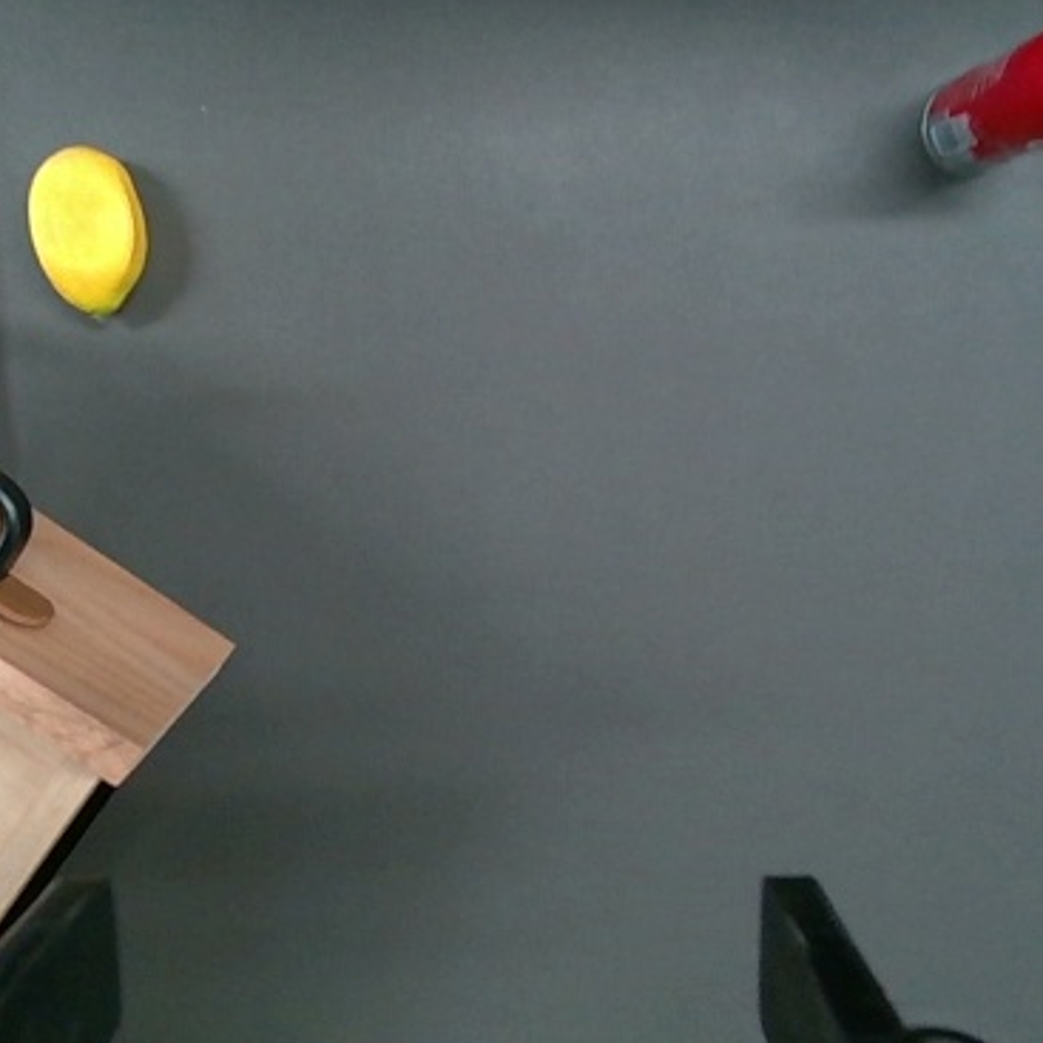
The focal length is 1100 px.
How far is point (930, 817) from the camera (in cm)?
68.1
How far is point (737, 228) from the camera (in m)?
0.614
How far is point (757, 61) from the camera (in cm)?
59.9
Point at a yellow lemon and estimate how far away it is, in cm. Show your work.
Pixel: (89, 234)
Edge pixels: (62, 152), (115, 311)
Span in pixels = √((115 - 62)² + (311 - 152)²) = 168 px
Physical span ≈ 8.4 cm
Distance = focal length × physical span / span in pixels = 1100 × 8.4 / 168 = 55.0 cm
